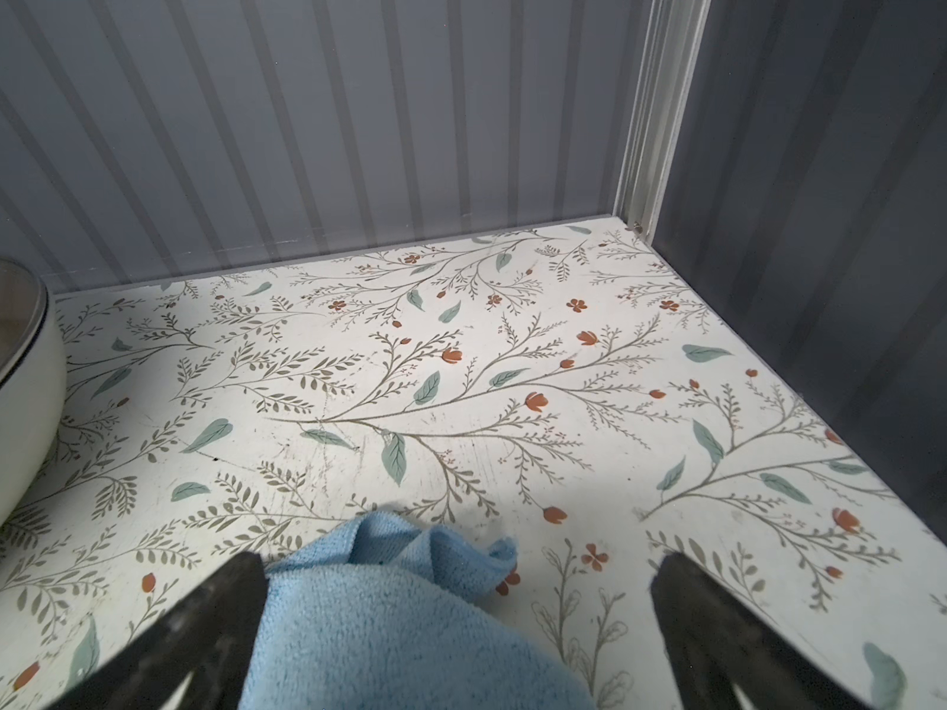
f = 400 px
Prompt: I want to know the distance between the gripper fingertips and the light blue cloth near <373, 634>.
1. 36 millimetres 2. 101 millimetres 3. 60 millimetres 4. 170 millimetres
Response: 3. 60 millimetres

